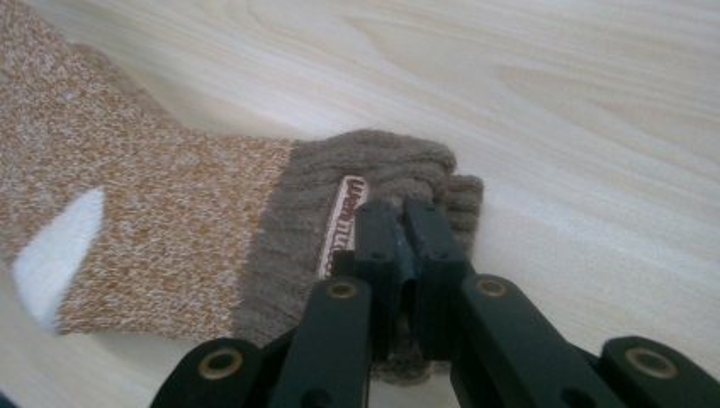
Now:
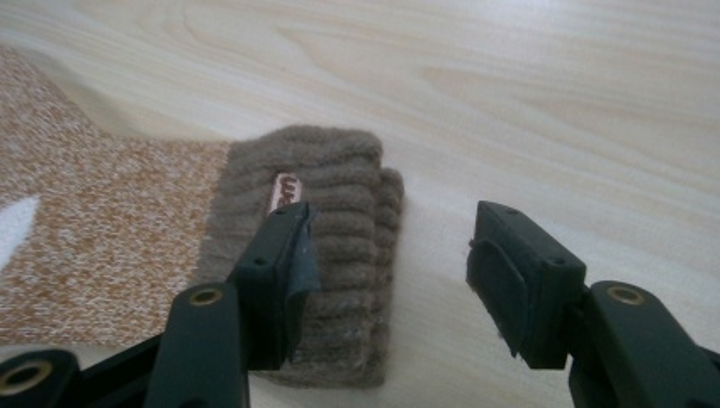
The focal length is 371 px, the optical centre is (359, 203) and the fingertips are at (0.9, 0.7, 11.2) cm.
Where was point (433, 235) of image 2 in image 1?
[507, 236]
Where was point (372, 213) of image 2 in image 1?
[446, 216]
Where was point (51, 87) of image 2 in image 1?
[109, 71]
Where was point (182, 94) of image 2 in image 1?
[251, 83]
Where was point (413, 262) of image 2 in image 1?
[488, 261]
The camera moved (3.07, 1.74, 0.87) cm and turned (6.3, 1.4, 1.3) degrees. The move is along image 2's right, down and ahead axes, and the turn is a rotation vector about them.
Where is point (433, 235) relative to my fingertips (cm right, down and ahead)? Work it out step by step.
In image 1: (507, 236)
Lens distortion: small
Corrected for the turn = (507, 236) rotated by (-6.3, -1.4, -1.3) degrees = (500, 274)
Shift in x = 500 - 433 = 67 px
Pixels from centre = 500 - 359 = 141 px
Depth = (focal length * move right - pixels from centre * move ahead) / shift = (371 * 3.07 - 141 * 0.87) / 67 = (1138.97 - 122.67) / 67 = 1016.3 / 67 = 15.2 cm
Right of the camera = (x - centre x) * depth / focal length = (433 - 359) * 15.2 / 371 = 3.0 cm
Down from the camera = (y - centre y) * depth / focal length = (235 - 203) * 15.2 / 371 = 1.3 cm
From the fingertips = (right, down, depth) - fingertips = (3.0, 1.3, 15.2) - (0.9, 0.7, 11.2) = (2.1, 0.6, 4.0) cm
Between the fingers? no
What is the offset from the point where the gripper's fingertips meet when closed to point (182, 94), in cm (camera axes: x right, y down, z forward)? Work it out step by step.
In image 1: (251, 83)
Lens distortion: small
Corrected for the turn = (251, 83) rotated by (-6.3, -1.4, -1.3) degrees = (242, 128)
Shift in x = 242 - 182 = 60 px
Pixels from centre = 242 - 359 = -117 px
Depth = (focal length * move right - pixels from centre * move ahead) / shift = (371 * 3.07 - (-117) * 0.87) / 60 = (1138.97 - (-101.79)) / 60 = 1240.76 / 60 = 20.7 cm
Right of the camera ≈ -10.0 cm
Down from the camera ≈ -6.2 cm
From the fingertips = (right, down, depth) - fingertips = (-10.0, -6.2, 20.7) - (0.9, 0.7, 11.2) = (-10.9, -6.9, 9.5) cm
Between the fingers? no
